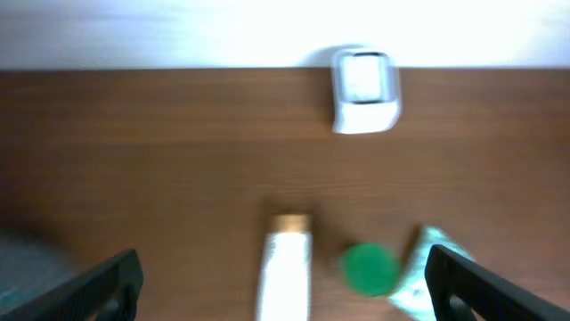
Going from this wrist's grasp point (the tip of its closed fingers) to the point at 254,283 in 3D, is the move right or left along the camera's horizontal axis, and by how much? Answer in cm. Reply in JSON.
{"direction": "left", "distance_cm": 4.7}

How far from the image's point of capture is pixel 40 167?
477mm

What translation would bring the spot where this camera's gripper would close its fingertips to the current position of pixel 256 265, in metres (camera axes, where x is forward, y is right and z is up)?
(0.347, -0.045, -0.125)

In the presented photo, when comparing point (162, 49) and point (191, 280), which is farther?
point (162, 49)

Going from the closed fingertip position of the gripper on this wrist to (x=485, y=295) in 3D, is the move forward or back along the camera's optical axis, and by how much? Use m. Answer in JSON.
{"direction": "back", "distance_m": 0.026}

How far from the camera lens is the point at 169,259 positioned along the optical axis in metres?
0.439

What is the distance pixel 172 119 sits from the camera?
20.33 inches

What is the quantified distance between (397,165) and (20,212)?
2.040 ft

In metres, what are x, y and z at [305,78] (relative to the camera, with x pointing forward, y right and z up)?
(0.557, 0.038, 0.158)

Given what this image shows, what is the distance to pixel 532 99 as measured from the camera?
567 mm

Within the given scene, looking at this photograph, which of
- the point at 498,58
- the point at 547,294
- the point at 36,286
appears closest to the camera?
the point at 36,286

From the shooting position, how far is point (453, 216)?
18.96 inches

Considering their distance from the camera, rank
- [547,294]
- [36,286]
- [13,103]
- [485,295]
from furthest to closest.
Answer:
1. [13,103]
2. [547,294]
3. [36,286]
4. [485,295]

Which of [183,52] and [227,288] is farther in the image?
[183,52]

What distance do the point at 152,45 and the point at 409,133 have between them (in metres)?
0.480

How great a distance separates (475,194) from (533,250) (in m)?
0.121

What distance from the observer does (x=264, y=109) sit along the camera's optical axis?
1.744 feet

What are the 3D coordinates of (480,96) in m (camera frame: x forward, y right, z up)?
(0.563, 0.382, 0.127)

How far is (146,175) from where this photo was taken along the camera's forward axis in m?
0.481

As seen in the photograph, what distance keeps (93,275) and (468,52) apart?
25.81 inches

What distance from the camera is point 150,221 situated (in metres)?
0.456

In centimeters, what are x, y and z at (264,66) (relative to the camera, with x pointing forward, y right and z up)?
(55.9, -4.3, 18.3)

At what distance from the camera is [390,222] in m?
0.473

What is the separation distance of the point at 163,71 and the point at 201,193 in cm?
25.2

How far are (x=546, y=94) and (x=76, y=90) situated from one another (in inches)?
35.78

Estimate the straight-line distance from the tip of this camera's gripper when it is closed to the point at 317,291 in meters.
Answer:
0.378

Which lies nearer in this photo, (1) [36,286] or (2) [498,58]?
(1) [36,286]
